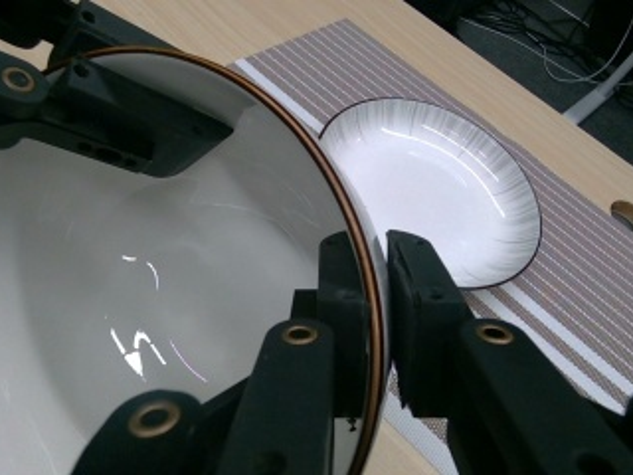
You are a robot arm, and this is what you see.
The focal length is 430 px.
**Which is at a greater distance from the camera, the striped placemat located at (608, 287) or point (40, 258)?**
The striped placemat located at (608, 287), it's more distant.

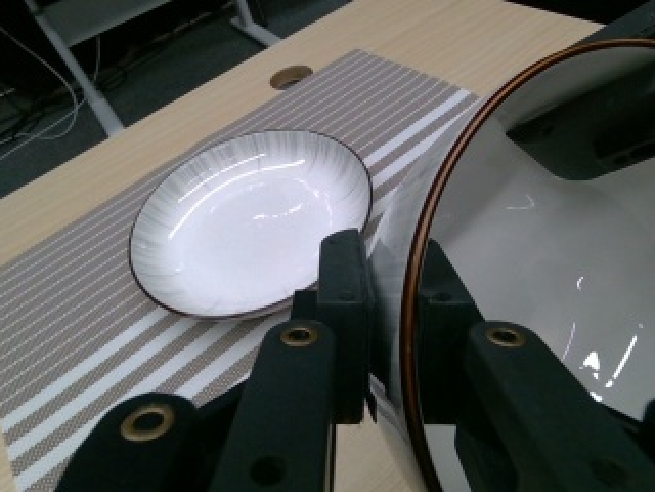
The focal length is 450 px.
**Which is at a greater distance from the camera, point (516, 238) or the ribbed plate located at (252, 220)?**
The ribbed plate located at (252, 220), it's more distant.

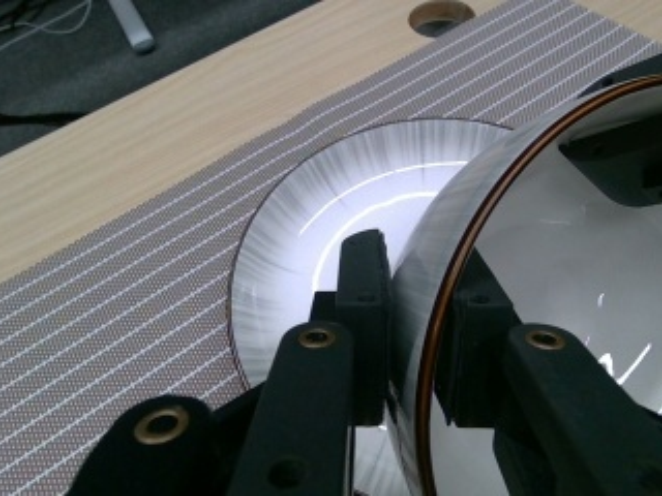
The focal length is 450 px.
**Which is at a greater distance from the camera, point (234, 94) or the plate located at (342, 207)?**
Point (234, 94), it's more distant.

